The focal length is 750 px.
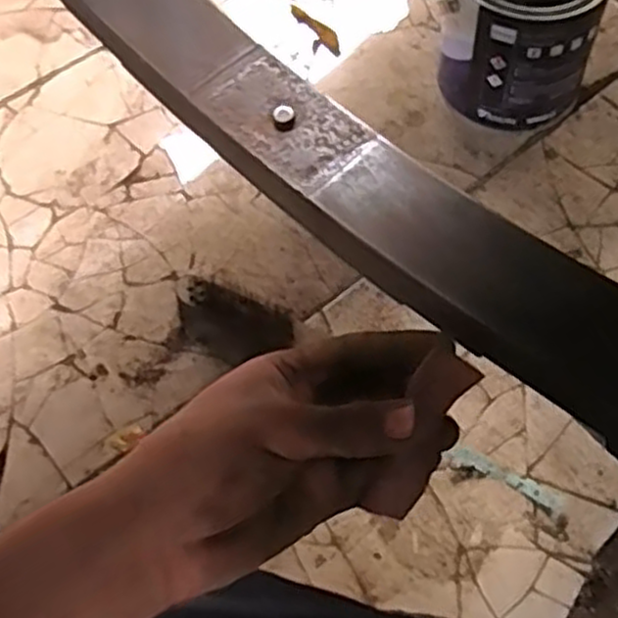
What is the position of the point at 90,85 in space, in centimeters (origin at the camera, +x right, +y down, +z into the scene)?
(-22.3, -23.1, 79.4)

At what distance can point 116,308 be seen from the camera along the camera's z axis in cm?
68.3

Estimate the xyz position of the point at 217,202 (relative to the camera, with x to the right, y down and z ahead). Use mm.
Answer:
(-85, -102, 724)

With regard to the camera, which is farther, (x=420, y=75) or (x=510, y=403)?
(x=420, y=75)

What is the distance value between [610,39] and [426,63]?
7.97 inches

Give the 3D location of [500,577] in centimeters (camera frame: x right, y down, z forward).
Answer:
(14.5, 20.1, 56.3)

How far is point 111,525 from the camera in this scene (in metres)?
0.30

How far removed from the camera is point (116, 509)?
0.30 m

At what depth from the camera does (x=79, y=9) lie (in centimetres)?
46.9

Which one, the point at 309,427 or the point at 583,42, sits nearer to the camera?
the point at 309,427

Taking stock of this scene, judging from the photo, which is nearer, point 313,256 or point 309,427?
point 309,427

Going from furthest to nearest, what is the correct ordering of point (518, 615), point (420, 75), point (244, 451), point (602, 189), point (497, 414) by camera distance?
1. point (420, 75)
2. point (602, 189)
3. point (497, 414)
4. point (518, 615)
5. point (244, 451)

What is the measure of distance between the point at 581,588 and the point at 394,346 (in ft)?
1.08

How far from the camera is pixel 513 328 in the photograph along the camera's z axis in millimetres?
369

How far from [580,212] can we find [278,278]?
0.29 metres

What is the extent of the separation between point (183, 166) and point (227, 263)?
0.381 feet

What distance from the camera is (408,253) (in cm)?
40.5

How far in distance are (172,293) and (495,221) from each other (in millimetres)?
362

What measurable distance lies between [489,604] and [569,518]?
90mm

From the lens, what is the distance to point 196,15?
467mm

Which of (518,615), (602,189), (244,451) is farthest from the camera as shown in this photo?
(602,189)

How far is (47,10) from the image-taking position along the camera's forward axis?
0.83 m

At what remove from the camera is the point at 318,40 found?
0.80 meters
